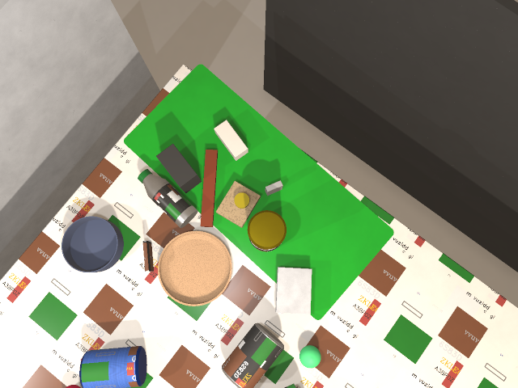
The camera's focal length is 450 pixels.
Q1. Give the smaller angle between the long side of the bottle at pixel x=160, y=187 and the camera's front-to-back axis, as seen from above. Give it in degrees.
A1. 47

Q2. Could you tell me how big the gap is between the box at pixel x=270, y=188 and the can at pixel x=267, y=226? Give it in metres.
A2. 0.05

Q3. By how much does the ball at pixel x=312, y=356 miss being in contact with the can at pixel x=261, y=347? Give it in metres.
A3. 0.04

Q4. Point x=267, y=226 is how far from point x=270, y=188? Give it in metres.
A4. 0.10

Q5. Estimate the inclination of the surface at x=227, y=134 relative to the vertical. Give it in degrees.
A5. 90

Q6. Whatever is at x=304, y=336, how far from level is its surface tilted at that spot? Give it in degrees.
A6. 0

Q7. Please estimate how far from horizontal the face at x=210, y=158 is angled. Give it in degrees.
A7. 0

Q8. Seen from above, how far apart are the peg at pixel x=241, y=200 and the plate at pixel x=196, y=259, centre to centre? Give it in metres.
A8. 0.17

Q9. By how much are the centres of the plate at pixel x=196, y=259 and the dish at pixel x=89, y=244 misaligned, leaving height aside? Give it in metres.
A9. 0.22

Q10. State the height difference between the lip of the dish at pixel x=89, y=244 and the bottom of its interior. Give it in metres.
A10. 0.04

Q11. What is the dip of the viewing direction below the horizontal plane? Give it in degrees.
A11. 80

